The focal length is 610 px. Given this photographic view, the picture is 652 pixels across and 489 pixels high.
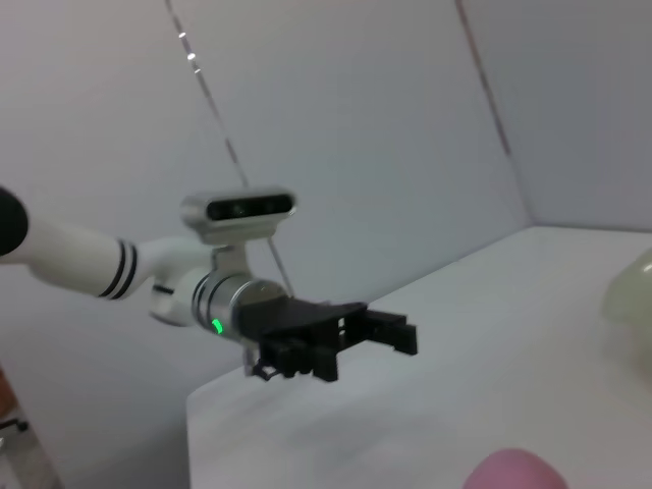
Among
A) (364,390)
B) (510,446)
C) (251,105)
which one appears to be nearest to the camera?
(510,446)

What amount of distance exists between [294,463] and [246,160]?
480 mm

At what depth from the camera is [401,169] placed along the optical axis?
0.979 meters

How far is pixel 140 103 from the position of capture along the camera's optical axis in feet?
2.828

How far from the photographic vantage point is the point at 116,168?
33.82 inches

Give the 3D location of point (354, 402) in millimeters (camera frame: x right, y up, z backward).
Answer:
(22, -161, -634)

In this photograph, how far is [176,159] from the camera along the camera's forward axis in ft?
2.889

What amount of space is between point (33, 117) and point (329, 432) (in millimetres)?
578

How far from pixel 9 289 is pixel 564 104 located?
770mm

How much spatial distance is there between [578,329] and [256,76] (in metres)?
0.568

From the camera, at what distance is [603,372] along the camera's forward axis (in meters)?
0.500

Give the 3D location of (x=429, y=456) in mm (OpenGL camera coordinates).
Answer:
(75, -164, -482)

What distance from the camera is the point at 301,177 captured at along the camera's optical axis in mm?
931

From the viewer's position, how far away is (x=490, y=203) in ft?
3.344

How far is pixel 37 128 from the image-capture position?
831mm

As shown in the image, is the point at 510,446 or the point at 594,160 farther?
the point at 594,160

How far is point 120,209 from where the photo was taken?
864mm

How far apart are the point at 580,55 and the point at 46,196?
0.708 meters

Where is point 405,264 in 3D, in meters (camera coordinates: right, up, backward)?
(0.117, -0.029, -0.990)

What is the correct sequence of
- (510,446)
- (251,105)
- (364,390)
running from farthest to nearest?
(251,105) → (364,390) → (510,446)

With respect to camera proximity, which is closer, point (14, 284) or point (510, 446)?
point (510, 446)

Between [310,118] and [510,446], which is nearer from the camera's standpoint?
[510,446]

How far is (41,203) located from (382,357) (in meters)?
0.502
